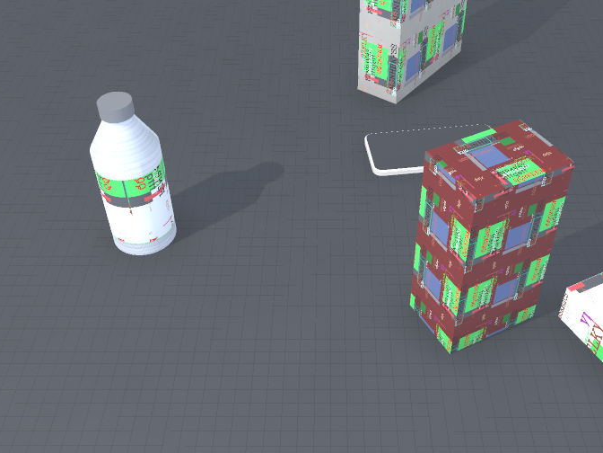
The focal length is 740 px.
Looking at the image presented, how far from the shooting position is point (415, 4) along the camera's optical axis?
0.846 metres

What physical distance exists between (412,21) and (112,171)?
1.315 ft

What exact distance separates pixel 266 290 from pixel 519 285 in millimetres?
226

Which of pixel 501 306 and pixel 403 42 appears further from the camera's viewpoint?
pixel 403 42

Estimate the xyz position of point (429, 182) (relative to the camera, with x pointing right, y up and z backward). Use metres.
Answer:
(0.097, 0.033, -0.564)

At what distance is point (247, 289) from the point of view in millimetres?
690

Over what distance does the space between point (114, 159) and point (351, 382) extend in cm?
28.0

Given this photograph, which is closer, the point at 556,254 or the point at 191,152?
the point at 556,254

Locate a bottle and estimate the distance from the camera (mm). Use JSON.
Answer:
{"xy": [132, 178], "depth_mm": 666}

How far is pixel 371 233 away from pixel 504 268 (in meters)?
0.184

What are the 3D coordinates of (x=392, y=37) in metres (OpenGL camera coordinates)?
(0.105, 0.218, -0.856)

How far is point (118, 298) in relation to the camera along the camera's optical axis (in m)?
0.687

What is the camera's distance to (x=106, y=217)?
770 mm

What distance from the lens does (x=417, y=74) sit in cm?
92.4

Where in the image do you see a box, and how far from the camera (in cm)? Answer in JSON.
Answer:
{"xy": [486, 231], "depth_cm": 54.1}

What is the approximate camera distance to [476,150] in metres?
0.552

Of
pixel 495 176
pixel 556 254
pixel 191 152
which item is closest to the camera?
pixel 495 176

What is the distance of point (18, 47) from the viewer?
1.041 meters

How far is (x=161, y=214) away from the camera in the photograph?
27.95 inches
